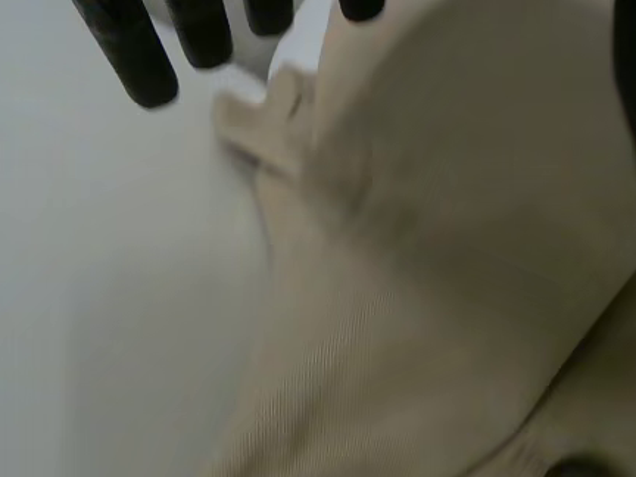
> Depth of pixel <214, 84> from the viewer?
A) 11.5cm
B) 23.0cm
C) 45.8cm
C
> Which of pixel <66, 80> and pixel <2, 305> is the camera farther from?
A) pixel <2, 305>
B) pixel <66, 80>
B
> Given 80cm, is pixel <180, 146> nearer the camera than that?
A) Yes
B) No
A
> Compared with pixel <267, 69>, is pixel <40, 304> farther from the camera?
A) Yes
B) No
B
